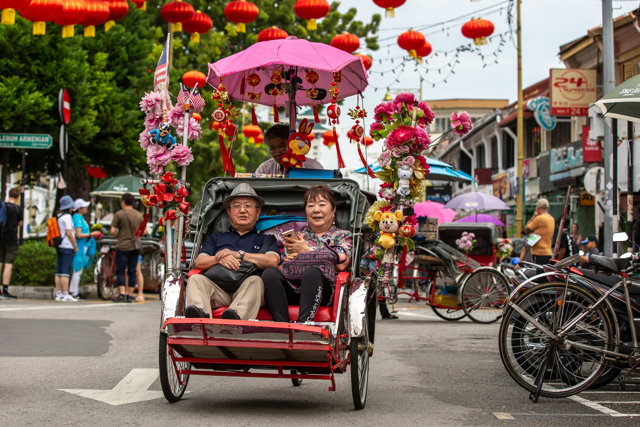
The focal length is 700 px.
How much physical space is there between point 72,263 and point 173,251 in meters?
8.79

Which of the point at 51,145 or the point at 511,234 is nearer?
the point at 51,145

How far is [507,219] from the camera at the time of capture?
120ft

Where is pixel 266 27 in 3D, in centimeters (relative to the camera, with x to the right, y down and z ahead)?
(-215, -742, 2794)

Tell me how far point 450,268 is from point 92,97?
10.0 meters

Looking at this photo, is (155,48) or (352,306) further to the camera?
(155,48)

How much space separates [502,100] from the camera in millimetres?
61312

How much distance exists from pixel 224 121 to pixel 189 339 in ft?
11.2

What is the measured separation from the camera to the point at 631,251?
10.3 metres

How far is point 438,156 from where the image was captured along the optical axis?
2074 inches

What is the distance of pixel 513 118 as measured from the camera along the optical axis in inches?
1209

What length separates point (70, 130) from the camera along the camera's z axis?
53.9 ft

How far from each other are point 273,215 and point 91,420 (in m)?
2.37

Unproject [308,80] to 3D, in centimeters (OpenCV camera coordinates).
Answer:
(-12, -140, 738)

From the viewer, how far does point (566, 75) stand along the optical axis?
19.7 meters

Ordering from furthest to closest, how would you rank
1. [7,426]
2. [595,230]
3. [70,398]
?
[595,230]
[70,398]
[7,426]

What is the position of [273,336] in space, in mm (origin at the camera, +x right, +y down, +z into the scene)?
(-303, 807, 4605)

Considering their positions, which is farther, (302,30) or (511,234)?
(511,234)

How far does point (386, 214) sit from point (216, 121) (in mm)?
2714

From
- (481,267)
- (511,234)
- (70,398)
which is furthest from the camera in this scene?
(511,234)

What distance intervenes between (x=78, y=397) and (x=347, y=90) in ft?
14.6

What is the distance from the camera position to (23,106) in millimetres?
15438

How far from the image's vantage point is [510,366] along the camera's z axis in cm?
555
